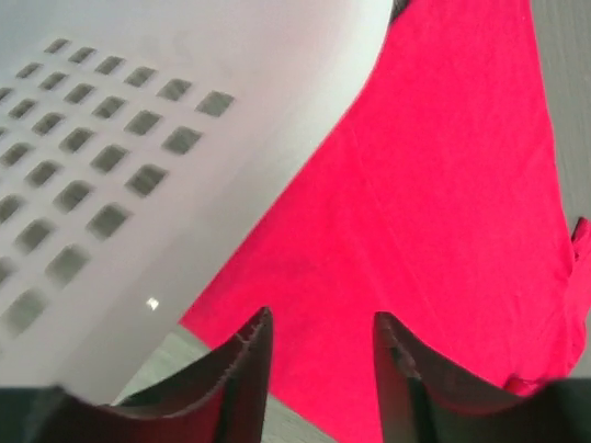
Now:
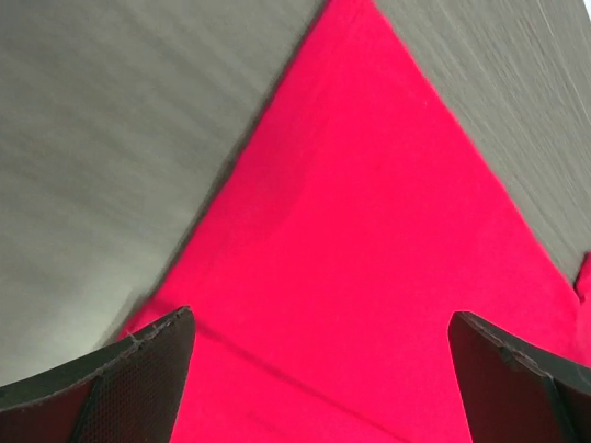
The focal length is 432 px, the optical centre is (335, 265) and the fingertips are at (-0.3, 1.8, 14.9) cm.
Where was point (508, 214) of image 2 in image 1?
[548, 149]
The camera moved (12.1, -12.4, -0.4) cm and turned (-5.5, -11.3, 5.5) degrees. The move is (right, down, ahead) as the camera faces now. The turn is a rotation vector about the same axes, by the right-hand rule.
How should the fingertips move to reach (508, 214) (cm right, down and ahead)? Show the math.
Same point in image 1: (548, 149)
Lens distortion: small
With the camera's turn undone = (548, 149) rotated by (5.5, 11.3, -5.5) degrees = (661, 56)
Shift in y = 56 - 214 = -158 px
Pixels from centre = 56 - 265 = -209 px
Depth = (focal length * move down - pixels from centre * move ahead) / shift = (432 * (-12.4) - (-209) * (-0.4)) / (-158) = (-5356.8 - 83.6) / (-158) = -5440.4 / (-158) = 34.4 cm
Right of the camera = (x - centre x) * depth / focal length = (508 - 335) * 34.4 / 432 = 13.8 cm
Down from the camera = (y - centre y) * depth / focal length = (214 - 265) * 34.4 / 432 = -4.1 cm
Offset = (right, down, depth) - fingertips = (13.8, -4.1, 34.4) - (-0.3, 1.8, 14.9) = (14.1, -5.9, 19.5) cm
Between the fingers? no
